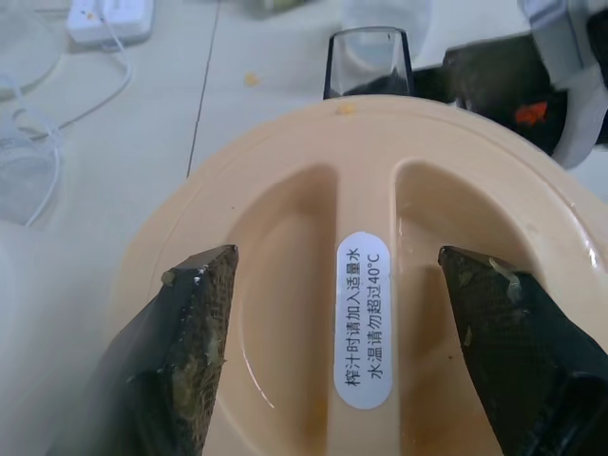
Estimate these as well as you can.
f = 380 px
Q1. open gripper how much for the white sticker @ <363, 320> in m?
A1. 0.013

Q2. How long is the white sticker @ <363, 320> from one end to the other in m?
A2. 0.042

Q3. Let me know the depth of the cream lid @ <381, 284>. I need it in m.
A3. 0.090

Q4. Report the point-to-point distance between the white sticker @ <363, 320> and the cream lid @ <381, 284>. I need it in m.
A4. 0.010

